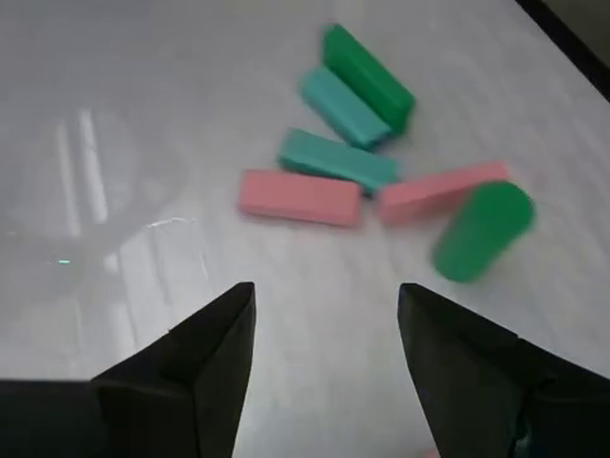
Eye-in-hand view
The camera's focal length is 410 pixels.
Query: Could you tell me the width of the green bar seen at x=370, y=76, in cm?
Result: Side to side, the width of the green bar seen at x=370, y=76 is about 2.4 centimetres.
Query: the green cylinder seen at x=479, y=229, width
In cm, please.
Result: In reality, the green cylinder seen at x=479, y=229 is 2.8 centimetres wide.
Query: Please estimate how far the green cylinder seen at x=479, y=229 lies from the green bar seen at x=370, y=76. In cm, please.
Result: The real-world distance between the green cylinder seen at x=479, y=229 and the green bar seen at x=370, y=76 is approximately 13.2 centimetres.
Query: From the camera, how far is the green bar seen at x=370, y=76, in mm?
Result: Measured from the camera, the green bar seen at x=370, y=76 is 271 millimetres away.
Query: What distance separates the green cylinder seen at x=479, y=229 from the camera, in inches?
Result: From where the picture was taken, the green cylinder seen at x=479, y=229 is about 7.6 inches away.
